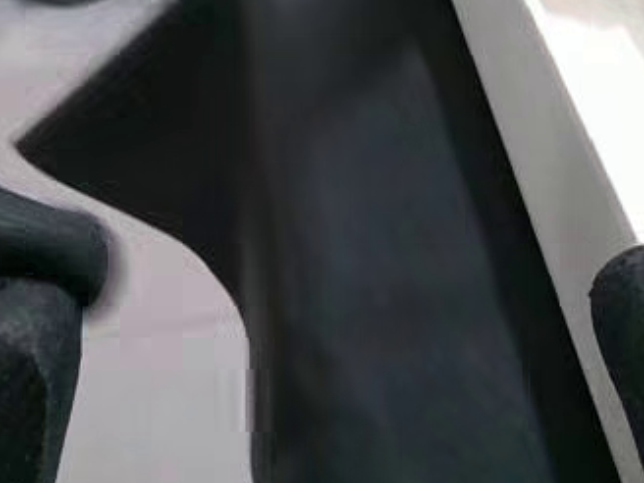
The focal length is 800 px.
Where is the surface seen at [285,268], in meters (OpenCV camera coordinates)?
(-0.009, 0.006, 0.195)

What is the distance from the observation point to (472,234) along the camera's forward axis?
0.660 feet

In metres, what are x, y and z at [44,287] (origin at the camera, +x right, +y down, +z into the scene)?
(-0.033, 0.005, 0.091)

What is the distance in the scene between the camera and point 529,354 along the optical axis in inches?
7.13

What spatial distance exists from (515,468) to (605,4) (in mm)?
156

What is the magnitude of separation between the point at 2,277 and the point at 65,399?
0.016 meters

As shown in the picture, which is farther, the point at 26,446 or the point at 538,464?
the point at 538,464

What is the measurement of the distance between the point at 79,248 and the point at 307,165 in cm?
12.3

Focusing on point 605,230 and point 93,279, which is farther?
point 605,230

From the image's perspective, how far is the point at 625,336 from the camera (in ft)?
0.307

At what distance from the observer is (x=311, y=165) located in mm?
215

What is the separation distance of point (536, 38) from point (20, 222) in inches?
5.12

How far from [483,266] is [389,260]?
0.023 m

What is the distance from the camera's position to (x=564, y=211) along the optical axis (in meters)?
0.178

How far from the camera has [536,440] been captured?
16.9 cm

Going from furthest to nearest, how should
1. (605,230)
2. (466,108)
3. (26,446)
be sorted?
(466,108)
(605,230)
(26,446)

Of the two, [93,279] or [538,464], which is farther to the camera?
[538,464]

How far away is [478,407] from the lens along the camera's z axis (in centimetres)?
17.3

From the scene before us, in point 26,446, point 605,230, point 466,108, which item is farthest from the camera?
point 466,108

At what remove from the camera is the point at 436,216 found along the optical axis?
20.5cm

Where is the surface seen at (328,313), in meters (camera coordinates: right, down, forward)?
(0.001, 0.017, 0.187)

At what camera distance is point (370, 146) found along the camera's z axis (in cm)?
22.0

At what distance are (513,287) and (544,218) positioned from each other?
0.018 meters
